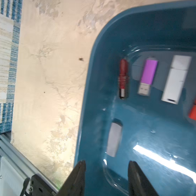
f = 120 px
<question>Find the distance between the white drive at pixel (176,79) and the camera.</question>
<answer>I'd say 15.3 centimeters.</answer>
<question>What size is the grey flash drive at pixel (114,137) along its longest edge?</question>
<answer>My estimate is 5.5 centimeters.</answer>
<question>Do you know how wide the grey flash drive at pixel (114,137) is?</question>
<answer>2.1 centimeters wide.</answer>
<question>Can you tell me which is farther away, the grey flash drive at pixel (114,137) or the purple drive at pixel (149,71)?</question>
<answer>It would be the grey flash drive.</answer>
